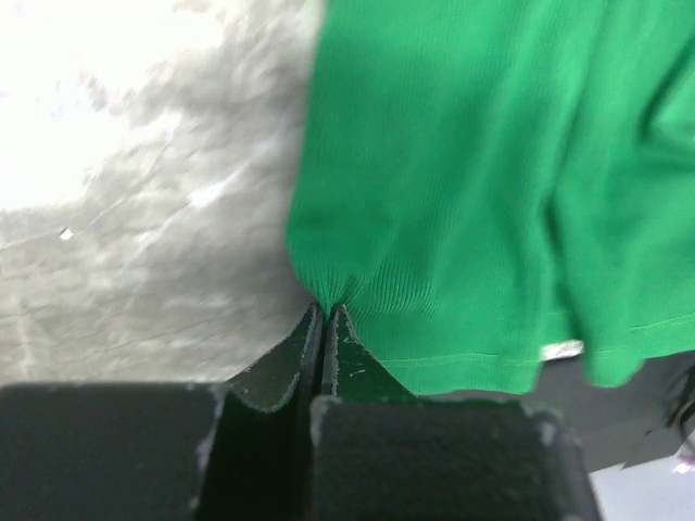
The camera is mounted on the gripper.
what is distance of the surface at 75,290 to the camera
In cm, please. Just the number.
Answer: 13.4
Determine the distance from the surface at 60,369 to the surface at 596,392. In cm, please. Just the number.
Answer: 29.4
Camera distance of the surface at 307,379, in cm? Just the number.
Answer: 8.2
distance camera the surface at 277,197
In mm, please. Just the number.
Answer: 142
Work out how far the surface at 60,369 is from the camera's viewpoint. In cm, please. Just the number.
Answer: 14.4
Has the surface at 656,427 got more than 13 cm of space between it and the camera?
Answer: yes
